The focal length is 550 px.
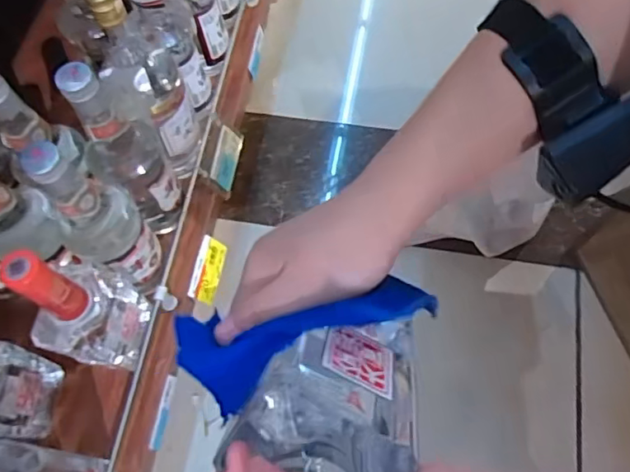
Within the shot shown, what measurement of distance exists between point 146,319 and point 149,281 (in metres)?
0.049

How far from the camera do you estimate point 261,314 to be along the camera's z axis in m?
0.283

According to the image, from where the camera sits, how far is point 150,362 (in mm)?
630

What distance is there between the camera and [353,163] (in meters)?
0.902

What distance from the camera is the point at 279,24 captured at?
3.486 ft

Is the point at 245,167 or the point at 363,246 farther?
the point at 245,167

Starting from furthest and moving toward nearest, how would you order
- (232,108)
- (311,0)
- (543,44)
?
(311,0) → (232,108) → (543,44)

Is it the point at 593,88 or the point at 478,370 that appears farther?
the point at 478,370

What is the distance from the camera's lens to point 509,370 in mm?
763

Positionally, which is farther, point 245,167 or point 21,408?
point 245,167

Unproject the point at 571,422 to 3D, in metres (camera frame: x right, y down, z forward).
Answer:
(0.323, 0.236, 0.699)

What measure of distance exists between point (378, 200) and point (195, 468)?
0.609 metres

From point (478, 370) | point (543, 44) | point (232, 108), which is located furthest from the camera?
point (232, 108)

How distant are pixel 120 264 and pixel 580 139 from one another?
1.471 feet

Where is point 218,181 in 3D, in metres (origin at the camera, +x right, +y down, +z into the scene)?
(-0.127, -0.071, 0.727)

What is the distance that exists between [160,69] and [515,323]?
587 mm

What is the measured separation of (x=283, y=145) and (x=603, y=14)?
26.62 inches

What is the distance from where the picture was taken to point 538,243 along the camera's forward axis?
2.743 feet

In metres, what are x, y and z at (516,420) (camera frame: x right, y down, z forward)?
(0.260, 0.238, 0.715)

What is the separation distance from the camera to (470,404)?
73.8 cm

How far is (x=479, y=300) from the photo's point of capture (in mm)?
818

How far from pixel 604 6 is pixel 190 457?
2.342ft

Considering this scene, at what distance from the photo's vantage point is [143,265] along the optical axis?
607 mm
